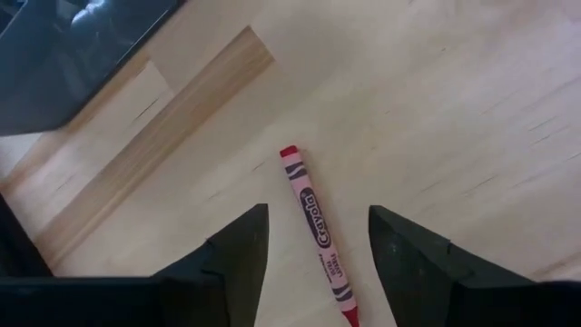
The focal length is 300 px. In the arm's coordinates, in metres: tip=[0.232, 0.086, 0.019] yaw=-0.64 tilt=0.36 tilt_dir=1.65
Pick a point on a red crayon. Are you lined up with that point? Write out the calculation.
Red crayon: at (295, 168)
Spot straight below the gripper: (330, 202)
Error right in the picture: about -0.016 m
Error up in the picture: about 0.017 m
Picture right, in the arm's axes = (cos(yaw), sin(yaw)) = (cos(-0.64), sin(-0.64)) = (0.802, -0.597)
Picture up, in the arm's axes = (-sin(yaw), cos(yaw)) = (0.597, 0.802)
Move = error right * picture right + error up * picture up = -0.016 * (0.802, -0.597) + 0.017 * (0.597, 0.802) = (-0.003, 0.023) m
Target = tip + move = (0.232, 0.086) + (-0.003, 0.023) = (0.229, 0.109) m
Distance to move = sqrt((-0.003)^2 + 0.023^2) = 0.023 m
Lined up (within 0.02 m)? 0.023 >= 0.02, so no
